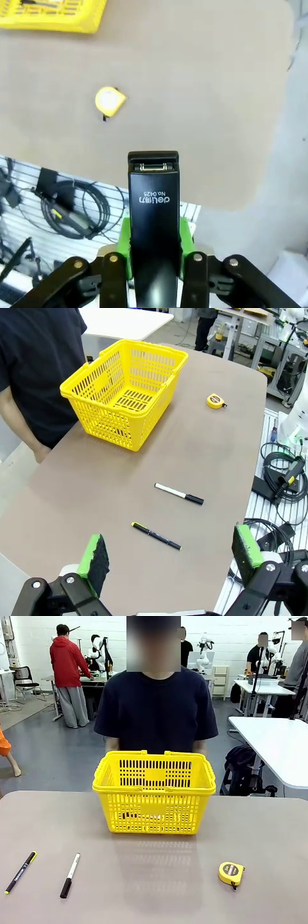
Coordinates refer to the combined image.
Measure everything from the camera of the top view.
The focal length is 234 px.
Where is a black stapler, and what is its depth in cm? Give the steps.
Pixel: (154, 199)
Endpoints: (130, 230), (179, 228)
Size in the image = √((179 - 130)² + (230 - 228)²) = 49 px
Actual size ≈ 2.5 cm
Distance from the camera = focal length · actual size / size in the image = 234 · 2.5 / 49 = 11.9 cm
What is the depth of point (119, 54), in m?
0.495
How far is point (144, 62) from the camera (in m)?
0.498
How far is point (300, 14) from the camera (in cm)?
118.1
